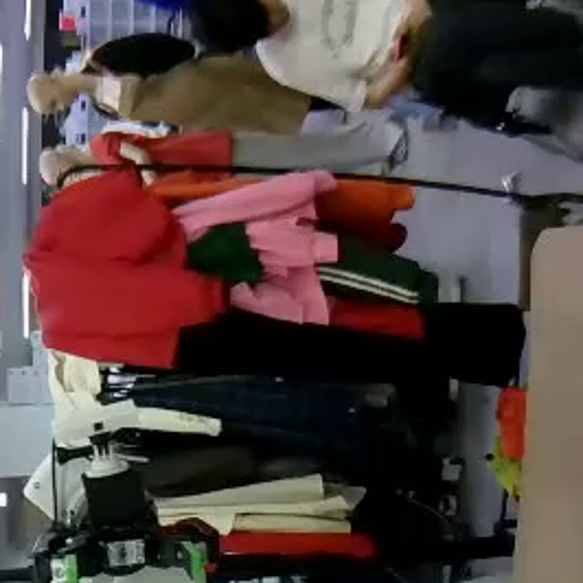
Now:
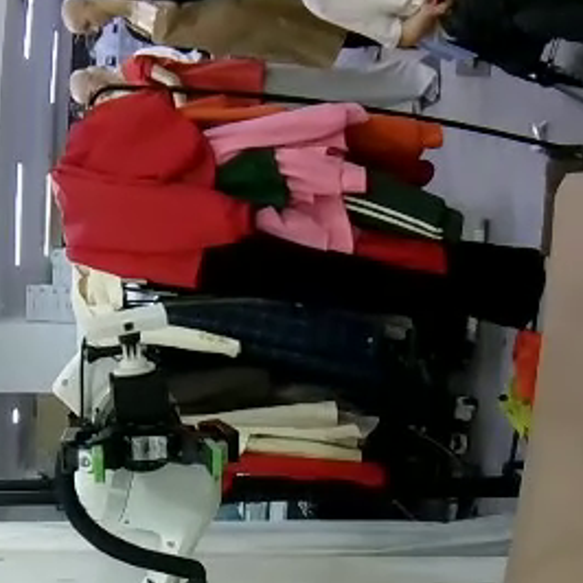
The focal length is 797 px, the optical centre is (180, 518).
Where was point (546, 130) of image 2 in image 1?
[517, 181]
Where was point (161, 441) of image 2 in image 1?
[137, 544]
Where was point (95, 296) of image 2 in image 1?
[73, 383]
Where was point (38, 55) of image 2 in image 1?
[8, 135]
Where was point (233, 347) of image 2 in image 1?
[214, 426]
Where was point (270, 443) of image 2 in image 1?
[258, 521]
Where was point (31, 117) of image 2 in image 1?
[5, 197]
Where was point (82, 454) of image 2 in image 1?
[55, 565]
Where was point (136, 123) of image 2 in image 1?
[105, 205]
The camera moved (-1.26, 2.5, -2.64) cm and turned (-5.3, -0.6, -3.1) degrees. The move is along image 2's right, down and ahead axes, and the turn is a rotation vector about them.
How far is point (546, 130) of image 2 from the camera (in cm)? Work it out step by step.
In image 1: (517, 181)
Lens distortion: too large to triangulate
Estimated depth ~ 217.5 cm
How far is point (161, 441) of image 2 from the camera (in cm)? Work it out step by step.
In image 1: (137, 544)
Lens distortion: small
With the camera's turn undone = (137, 544) rotated by (5.3, 0.6, 3.1) degrees = (146, 468)
Shift in y = 468 - 441 = 27 px
Pixels from centre = 468 - 518 = -50 px
Depth = (focal length * move down - pixels from centre * move ahead) / shift = (797 * 2.5 - (-50) * (-2.64)) / 27 = (1992.5 - 132) / 27 = 1860.5 / 27 = 68.9 cm
